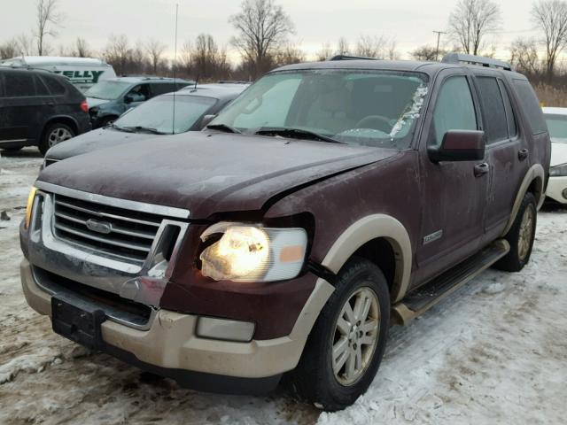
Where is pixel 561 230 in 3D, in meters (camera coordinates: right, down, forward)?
(3.50, 0.23, 7.14)

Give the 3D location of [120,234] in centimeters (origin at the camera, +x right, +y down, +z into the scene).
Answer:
(-73, 10, 253)

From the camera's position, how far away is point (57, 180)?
2.89 meters

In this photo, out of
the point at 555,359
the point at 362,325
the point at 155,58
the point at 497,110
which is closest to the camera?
the point at 362,325

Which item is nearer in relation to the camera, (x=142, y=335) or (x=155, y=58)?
(x=142, y=335)

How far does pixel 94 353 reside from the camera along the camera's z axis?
3.38 metres

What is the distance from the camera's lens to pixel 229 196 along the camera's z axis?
2.40m

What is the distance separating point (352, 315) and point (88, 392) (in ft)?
4.71

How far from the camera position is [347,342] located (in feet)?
9.23

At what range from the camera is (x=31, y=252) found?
9.45 feet

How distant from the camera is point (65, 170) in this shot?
2.96 metres

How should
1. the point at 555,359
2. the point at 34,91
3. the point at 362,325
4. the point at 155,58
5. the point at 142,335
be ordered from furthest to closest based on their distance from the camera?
the point at 155,58
the point at 34,91
the point at 555,359
the point at 362,325
the point at 142,335

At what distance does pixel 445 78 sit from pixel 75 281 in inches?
105

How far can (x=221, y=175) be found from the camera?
265 centimetres

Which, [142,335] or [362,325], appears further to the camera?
[362,325]

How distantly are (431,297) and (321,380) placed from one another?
1248 millimetres

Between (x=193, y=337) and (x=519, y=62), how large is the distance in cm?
6095

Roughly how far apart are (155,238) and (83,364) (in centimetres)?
131

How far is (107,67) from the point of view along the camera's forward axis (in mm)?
20422

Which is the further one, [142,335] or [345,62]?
[345,62]

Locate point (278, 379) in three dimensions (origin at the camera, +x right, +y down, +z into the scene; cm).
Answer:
(-2, 74, 250)

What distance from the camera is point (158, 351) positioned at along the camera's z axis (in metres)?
2.33

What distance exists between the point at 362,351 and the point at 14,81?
34.3ft
